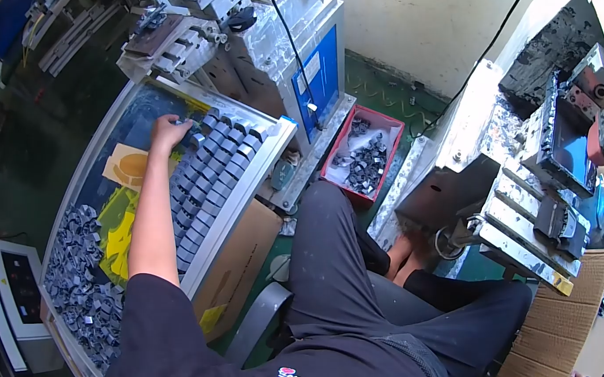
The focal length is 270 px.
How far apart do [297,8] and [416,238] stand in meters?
0.86

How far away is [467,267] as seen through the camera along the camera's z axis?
3.203 feet

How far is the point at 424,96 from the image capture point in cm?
123.2

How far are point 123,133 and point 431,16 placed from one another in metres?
1.17

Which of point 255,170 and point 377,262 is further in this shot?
point 377,262

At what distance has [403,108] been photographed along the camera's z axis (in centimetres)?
123.1

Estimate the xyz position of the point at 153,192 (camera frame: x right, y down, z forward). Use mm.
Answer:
(-251, 10, 411)

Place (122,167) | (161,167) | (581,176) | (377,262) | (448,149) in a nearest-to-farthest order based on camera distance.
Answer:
(581,176)
(161,167)
(448,149)
(122,167)
(377,262)

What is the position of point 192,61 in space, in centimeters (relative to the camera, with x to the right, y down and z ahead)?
(-23.0, -25.5, 48.0)

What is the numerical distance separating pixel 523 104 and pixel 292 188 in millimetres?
898

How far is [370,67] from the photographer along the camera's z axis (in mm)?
1319

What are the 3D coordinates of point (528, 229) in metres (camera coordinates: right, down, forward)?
(0.287, 0.058, 0.255)

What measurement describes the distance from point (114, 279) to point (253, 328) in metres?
0.39

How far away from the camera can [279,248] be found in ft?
3.94

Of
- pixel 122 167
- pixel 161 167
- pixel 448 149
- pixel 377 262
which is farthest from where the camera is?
pixel 377 262

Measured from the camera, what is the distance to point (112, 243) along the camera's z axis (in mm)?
574

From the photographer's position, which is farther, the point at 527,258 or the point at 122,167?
the point at 122,167

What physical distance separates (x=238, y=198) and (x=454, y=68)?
1088 mm

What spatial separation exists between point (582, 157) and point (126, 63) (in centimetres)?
83.3

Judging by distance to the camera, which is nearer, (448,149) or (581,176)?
(581,176)

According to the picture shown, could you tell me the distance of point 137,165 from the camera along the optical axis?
62.0 centimetres

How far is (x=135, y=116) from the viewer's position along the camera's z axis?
662mm

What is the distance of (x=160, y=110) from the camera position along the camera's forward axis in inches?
25.60
